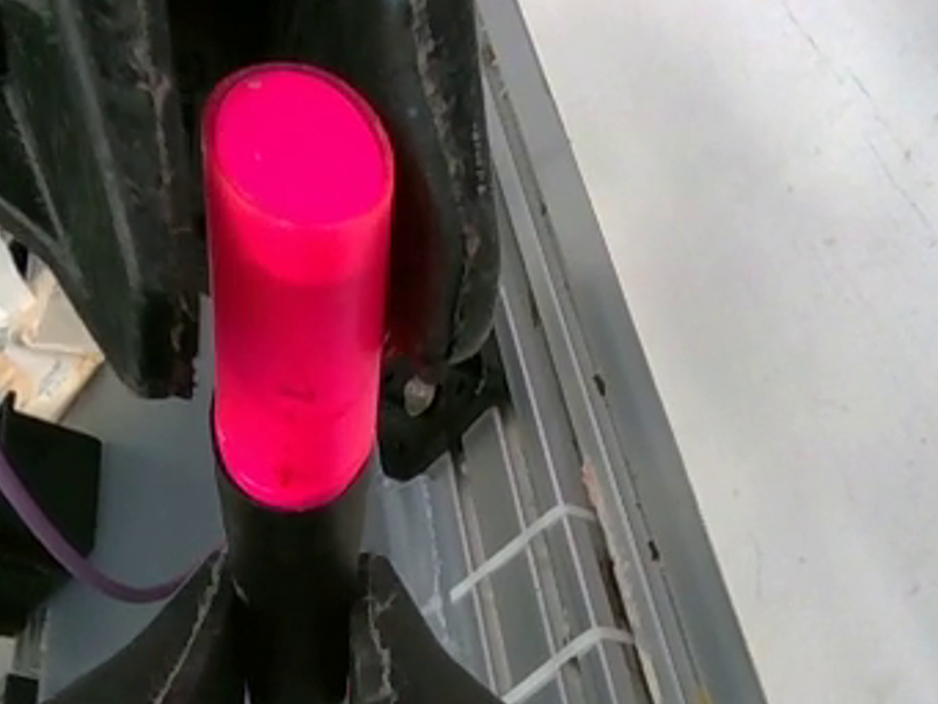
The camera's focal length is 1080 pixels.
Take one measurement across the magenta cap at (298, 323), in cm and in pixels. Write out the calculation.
Actual span ≈ 4.3 cm
Opposite edges: (298, 67), (298, 510)
Span in pixels = 510 - 67 = 443 px
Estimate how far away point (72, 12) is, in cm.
8.8
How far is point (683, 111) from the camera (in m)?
0.361
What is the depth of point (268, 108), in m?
0.091
